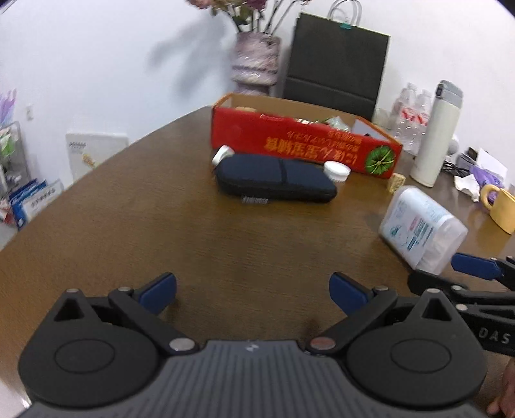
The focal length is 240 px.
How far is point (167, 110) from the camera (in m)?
0.760
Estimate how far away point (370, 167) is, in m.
0.375
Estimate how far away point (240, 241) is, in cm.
20.8
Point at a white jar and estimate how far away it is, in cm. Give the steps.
Position in the image: (337, 170)
Endpoints: (323, 164), (347, 178)
Size in the image = √((347 - 323)² + (178 - 164)²) = 28 px
Real size ≈ 4.1 cm
Distance from the camera = focal length × real size / size in the image = 240 × 4.1 / 28 = 35.1 cm
